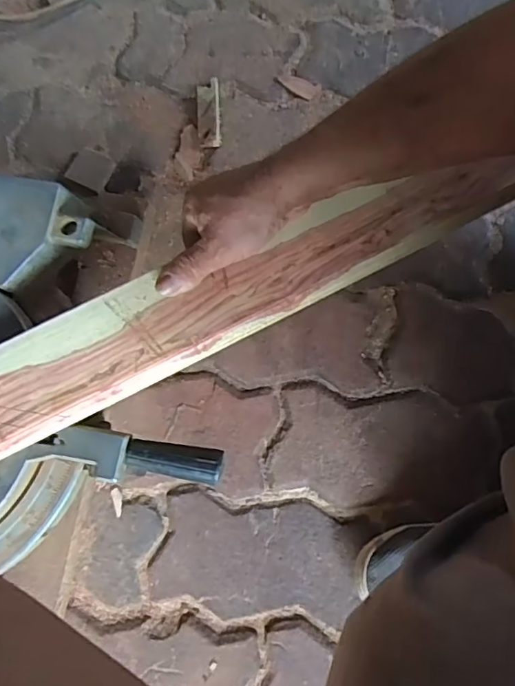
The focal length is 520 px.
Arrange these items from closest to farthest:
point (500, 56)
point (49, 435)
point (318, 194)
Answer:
point (500, 56) < point (318, 194) < point (49, 435)

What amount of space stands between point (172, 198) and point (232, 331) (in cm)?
24.3

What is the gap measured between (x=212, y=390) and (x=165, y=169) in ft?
0.865

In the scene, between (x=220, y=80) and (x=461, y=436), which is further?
(x=220, y=80)

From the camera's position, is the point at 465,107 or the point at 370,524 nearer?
the point at 465,107

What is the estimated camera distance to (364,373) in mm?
549

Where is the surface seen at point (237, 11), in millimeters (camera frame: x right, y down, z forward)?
(-25, -416, 623)

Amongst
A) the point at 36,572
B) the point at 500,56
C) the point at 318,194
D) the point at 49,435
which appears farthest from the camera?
the point at 36,572

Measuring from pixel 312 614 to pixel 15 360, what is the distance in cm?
36.0

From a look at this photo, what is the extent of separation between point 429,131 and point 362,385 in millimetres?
297

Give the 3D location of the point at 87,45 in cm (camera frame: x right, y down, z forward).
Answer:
(-21.1, -37.1, 62.8)

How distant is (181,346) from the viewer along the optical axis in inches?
16.67

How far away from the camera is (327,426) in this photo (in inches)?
21.33

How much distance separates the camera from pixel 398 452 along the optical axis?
536 mm

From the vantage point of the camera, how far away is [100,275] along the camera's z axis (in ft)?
1.778

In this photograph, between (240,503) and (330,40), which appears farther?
(330,40)

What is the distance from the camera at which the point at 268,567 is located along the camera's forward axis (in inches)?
20.81

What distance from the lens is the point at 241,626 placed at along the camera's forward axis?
0.520 m

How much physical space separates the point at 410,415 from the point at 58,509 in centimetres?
34.6

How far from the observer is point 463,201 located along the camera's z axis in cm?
42.5

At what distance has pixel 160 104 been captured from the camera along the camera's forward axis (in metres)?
0.611

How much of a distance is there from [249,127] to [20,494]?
0.449 meters

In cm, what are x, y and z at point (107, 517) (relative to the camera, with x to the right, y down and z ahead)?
(-14.9, 17.2, 54.0)
